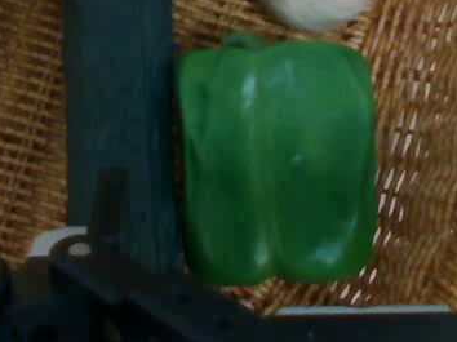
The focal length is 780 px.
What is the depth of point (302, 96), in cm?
23.6
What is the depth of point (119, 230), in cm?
14.5
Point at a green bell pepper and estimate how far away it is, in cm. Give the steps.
Position in the image: (279, 116)
Edge pixels: (274, 44), (281, 276)
Size in the image = sqrt((281 - 274)^2 + (276 - 44)^2) = 232 px
Real size ≈ 7.1 cm
Distance from the camera = focal length * real size / size in the image = 780 * 7.1 / 232 = 23.9 cm
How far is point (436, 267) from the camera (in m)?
0.243
